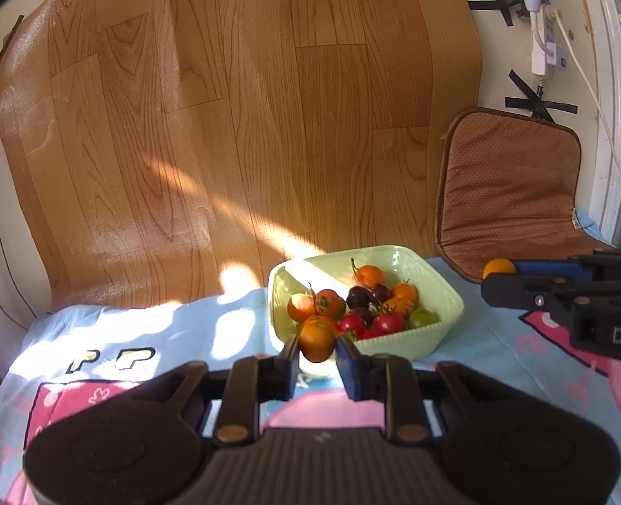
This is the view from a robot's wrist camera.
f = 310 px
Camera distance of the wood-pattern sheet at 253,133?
36.2 cm.
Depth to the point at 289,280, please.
36.5 cm.
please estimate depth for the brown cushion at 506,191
43.5 cm.
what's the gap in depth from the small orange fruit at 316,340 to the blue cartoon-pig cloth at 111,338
19.2 cm.
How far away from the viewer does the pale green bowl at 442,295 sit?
27.7 cm.
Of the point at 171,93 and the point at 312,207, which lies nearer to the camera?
The point at 171,93.
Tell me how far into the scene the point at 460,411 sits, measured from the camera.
6.3 cm.
